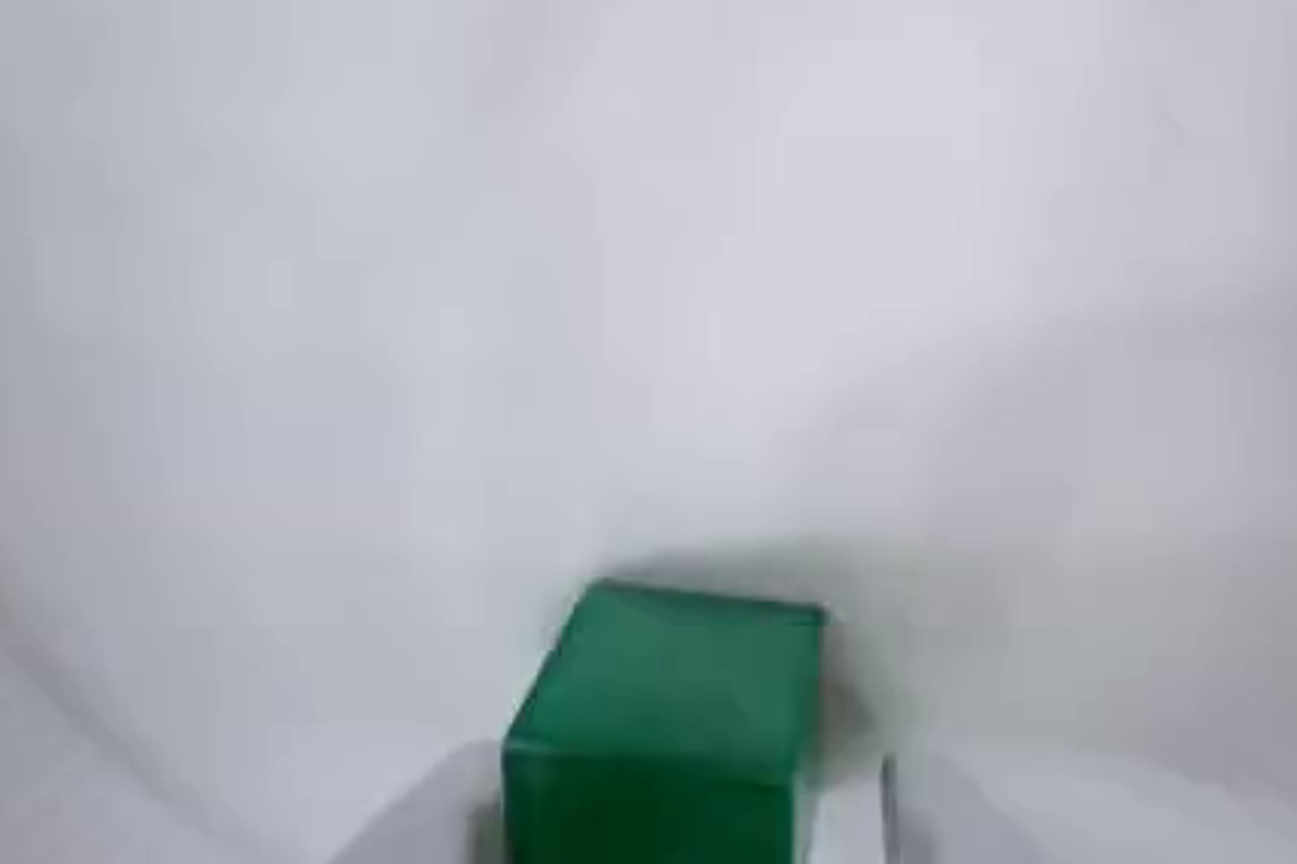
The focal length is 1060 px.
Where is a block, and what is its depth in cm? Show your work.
Location: (663, 731)
Endpoints: (505, 771), (809, 799)
Size in pixels = sqrt((809 - 505)^2 + (799 - 771)^2) = 305 px
Physical size: about 2.0 cm
Distance = focal length * physical size / size in pixels = 1060 * 2.0 / 305 = 7.0 cm
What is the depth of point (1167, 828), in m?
0.08
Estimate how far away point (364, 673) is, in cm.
9.4
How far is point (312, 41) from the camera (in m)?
0.08
